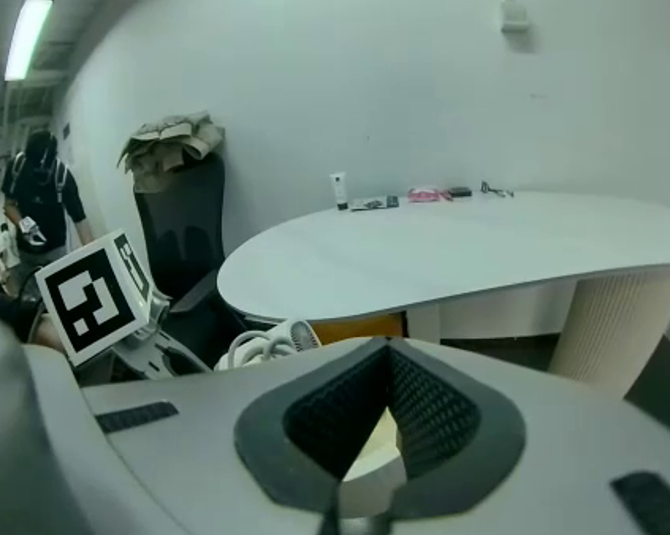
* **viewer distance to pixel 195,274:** 96.7 centimeters
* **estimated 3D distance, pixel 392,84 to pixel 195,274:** 101.8 centimeters
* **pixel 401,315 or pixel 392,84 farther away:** pixel 392,84
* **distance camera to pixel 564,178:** 49.6 centimeters
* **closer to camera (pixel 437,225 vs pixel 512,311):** pixel 437,225
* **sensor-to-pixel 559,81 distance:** 36.9 centimeters
